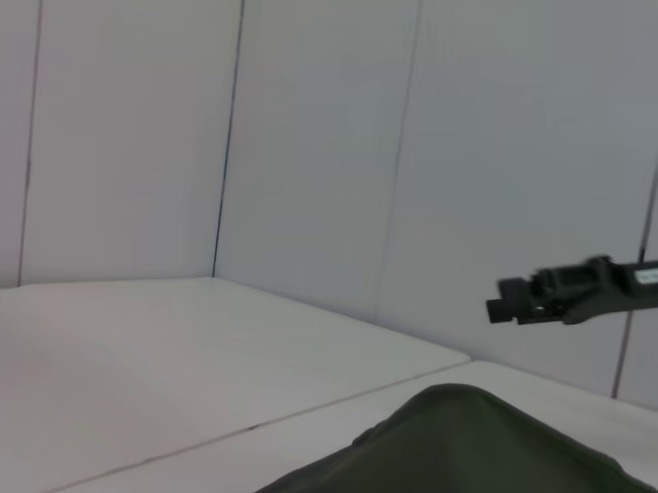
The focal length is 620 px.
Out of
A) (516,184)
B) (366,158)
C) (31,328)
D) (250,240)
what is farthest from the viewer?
(250,240)

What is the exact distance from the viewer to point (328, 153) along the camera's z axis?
105.8cm

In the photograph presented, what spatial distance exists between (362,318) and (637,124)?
48.6cm

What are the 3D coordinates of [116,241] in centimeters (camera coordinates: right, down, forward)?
(-34.3, -1.5, 105.2)

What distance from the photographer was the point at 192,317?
2.950ft

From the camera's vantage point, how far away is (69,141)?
0.963 meters

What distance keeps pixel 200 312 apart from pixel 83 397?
367mm

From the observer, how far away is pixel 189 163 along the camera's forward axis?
112.8cm

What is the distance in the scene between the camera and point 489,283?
89.9 cm

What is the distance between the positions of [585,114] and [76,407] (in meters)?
0.692

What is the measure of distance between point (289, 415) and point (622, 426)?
0.382 m

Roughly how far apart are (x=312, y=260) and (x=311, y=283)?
4.1cm

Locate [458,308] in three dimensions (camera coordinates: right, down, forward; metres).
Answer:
(0.201, 0.086, 0.929)

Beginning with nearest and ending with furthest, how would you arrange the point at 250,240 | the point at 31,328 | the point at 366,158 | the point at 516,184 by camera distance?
the point at 31,328 → the point at 516,184 → the point at 366,158 → the point at 250,240

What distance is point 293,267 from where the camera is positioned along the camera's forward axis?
1.107 m

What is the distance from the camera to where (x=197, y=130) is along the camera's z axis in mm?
1128

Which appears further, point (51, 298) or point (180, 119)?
point (180, 119)

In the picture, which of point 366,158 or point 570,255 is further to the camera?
point 366,158

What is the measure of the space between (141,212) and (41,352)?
44.2 cm

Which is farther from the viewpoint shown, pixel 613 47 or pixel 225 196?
pixel 225 196

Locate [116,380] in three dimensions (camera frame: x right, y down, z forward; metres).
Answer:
(-0.202, 0.128, 0.621)

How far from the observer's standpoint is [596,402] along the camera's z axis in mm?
782

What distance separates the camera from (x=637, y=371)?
790 mm
